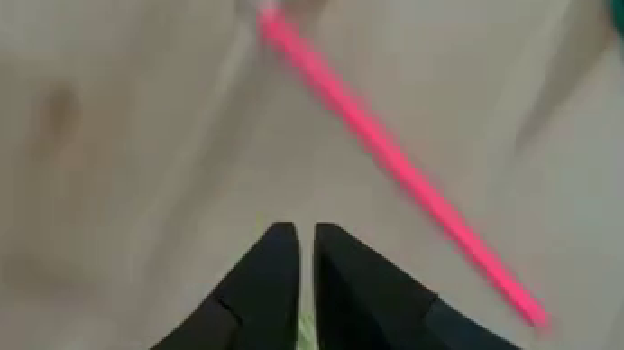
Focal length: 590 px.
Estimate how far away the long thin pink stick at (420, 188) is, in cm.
22.6
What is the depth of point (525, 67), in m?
0.21
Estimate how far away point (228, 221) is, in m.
0.21
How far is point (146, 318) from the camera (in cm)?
21.5
